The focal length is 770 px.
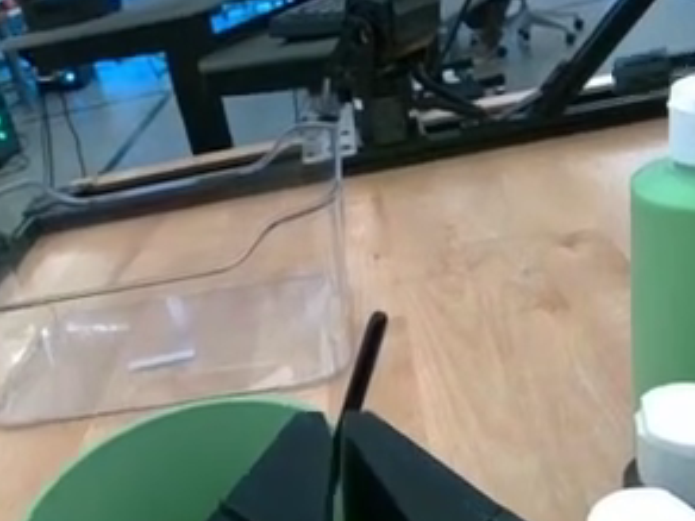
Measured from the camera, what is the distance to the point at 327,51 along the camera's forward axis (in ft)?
3.407

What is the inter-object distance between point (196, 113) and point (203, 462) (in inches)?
41.28

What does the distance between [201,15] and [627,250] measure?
2.727ft

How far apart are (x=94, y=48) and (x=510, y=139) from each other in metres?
0.764

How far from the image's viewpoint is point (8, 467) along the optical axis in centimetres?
40.3

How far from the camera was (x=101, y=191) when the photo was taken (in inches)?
31.08

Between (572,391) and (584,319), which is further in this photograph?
(584,319)

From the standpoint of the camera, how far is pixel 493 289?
0.495 metres

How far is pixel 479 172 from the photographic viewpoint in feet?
2.255

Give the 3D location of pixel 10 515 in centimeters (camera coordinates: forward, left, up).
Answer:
(36.5, 17.0, -12.9)

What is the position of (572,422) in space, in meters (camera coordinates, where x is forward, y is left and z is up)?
(0.369, -0.103, -0.076)

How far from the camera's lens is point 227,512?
0.072 metres

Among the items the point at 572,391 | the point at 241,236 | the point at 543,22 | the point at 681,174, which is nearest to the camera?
the point at 681,174

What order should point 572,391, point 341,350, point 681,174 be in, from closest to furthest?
point 681,174 < point 572,391 < point 341,350

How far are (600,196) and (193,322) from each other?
332 mm

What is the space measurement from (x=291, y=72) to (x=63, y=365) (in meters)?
0.720

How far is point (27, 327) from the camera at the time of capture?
0.405 meters

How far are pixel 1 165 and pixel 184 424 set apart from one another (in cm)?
469.2

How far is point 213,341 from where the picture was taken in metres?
0.417

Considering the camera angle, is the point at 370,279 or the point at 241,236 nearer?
the point at 370,279

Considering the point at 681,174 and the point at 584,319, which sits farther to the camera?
the point at 584,319

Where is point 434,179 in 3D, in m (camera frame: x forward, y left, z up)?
(0.689, -0.073, 0.070)

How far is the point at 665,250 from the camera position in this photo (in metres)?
0.253
